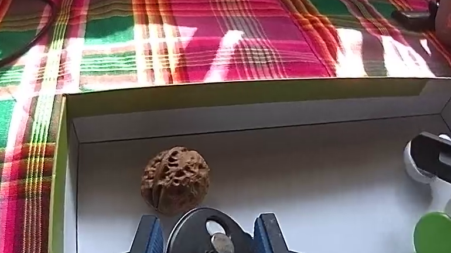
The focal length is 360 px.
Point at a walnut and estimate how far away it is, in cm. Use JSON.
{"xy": [176, 178], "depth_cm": 14.2}
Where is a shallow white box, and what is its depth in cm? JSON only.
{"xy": [309, 151], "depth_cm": 18.6}
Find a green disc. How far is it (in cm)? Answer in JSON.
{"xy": [439, 236], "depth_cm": 13.7}
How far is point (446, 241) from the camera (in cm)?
13.3
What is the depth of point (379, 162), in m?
0.186
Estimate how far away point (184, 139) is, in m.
0.183
